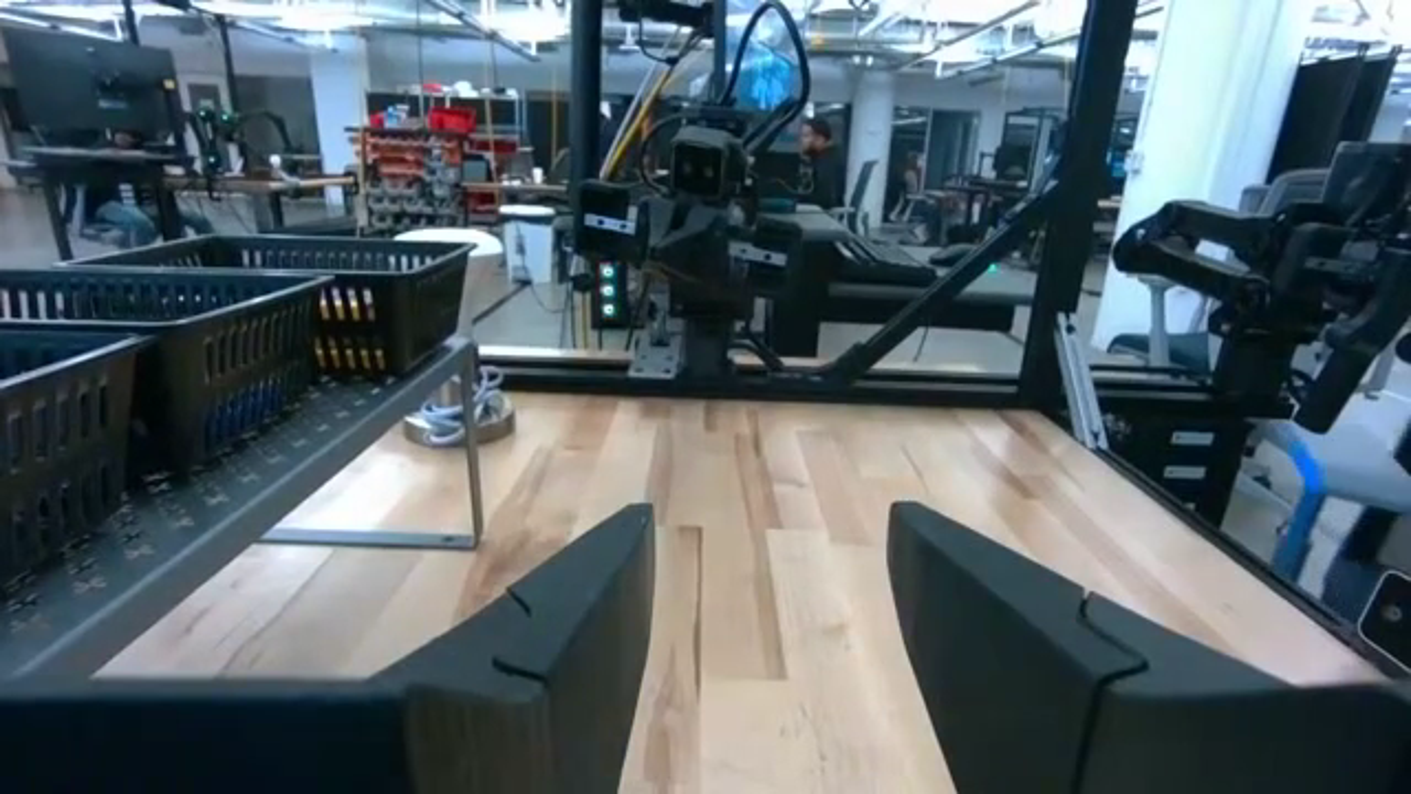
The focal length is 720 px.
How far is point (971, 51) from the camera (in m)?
3.64
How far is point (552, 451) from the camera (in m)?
0.61
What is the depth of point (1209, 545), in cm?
49.3
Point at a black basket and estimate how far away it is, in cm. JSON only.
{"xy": [67, 371], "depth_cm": 17.5}
